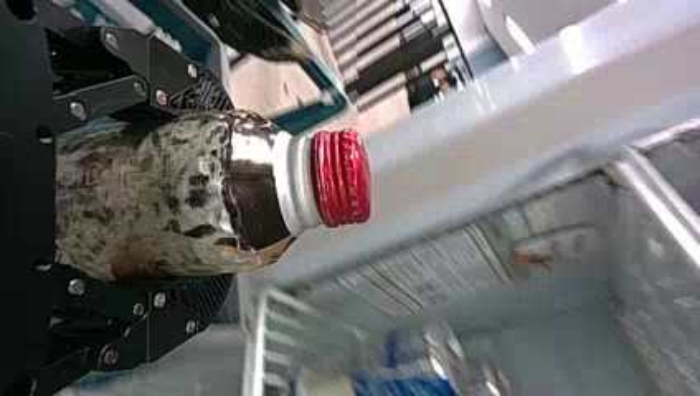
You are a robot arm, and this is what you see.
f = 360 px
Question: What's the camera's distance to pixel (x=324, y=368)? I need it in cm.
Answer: 27.0

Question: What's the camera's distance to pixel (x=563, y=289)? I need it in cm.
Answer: 40.9

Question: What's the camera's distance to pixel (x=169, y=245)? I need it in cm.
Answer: 12.7

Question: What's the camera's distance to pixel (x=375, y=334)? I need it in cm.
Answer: 46.3

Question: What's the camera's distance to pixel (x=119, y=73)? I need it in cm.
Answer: 11.7

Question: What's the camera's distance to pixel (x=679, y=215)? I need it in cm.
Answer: 17.8

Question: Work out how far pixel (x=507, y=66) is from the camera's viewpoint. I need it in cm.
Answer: 21.5

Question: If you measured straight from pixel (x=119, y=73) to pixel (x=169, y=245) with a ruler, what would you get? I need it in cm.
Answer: 6.0

